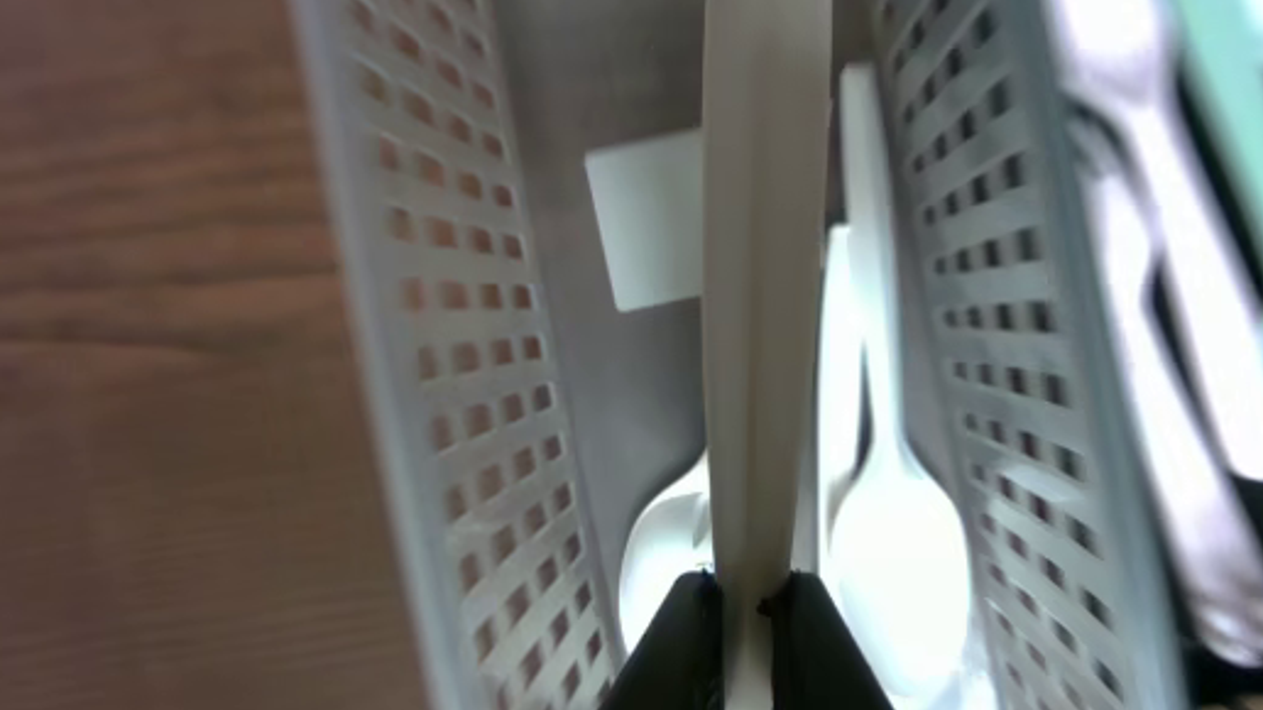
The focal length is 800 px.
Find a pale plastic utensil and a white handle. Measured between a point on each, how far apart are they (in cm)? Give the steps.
Pale plastic utensil: at (897, 556), depth ≈ 21.4 cm
White handle: at (1261, 444), depth ≈ 21.3 cm
Gap in the image plane ≈ 10.3 cm
Depth gap = 21.4 - 21.3 = 0.1 cm
Straight-line distance = √(gap in the image plane² + depth gap²) = √(10.3² + 0.1²) = 10.3 cm
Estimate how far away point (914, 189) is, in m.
0.21
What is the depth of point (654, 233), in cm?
22.3
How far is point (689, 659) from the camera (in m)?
0.07
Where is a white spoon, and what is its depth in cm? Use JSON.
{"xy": [1225, 569], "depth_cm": 21.5}
